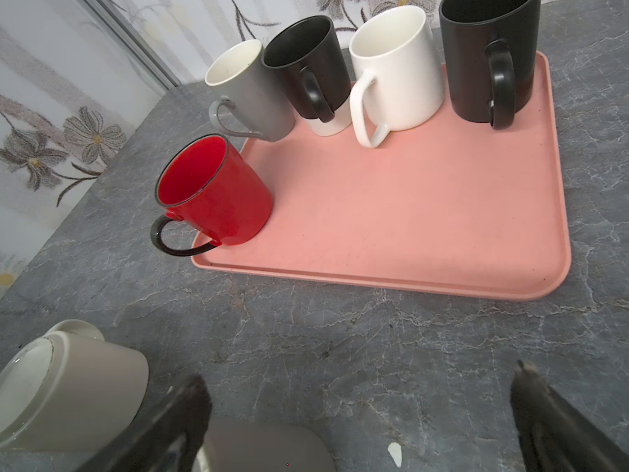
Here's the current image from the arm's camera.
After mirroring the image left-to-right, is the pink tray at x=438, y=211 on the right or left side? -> Left.
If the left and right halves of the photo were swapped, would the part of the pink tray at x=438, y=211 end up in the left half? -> Yes.
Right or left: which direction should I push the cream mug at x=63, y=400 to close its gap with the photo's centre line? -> Right.
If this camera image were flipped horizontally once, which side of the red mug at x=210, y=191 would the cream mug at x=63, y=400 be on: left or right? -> Right.
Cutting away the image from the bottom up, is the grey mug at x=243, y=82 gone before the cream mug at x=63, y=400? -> No.
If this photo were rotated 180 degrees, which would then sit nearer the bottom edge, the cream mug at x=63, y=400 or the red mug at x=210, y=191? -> The red mug.
